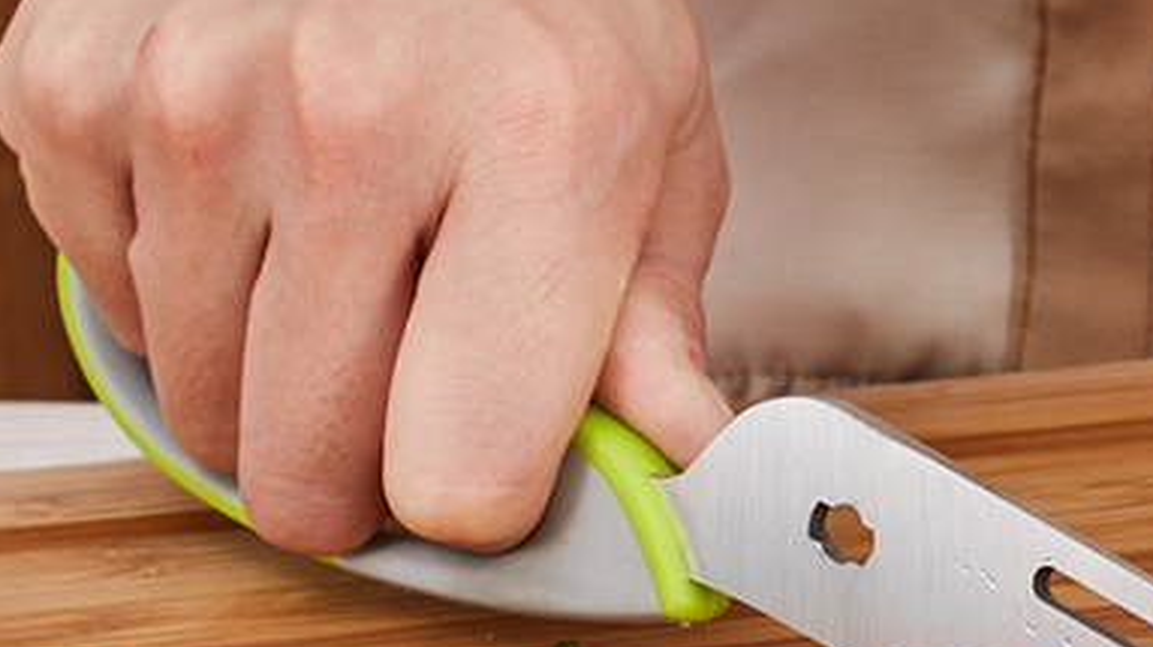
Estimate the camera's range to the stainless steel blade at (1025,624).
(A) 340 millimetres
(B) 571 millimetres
A
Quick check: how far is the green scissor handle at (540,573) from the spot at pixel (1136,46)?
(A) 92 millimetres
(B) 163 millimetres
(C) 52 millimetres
B
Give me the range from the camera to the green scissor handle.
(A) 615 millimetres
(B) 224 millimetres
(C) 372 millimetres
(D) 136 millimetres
C
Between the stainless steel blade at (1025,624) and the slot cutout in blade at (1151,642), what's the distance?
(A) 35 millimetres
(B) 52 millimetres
B
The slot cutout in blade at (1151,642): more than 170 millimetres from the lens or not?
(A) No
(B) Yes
B
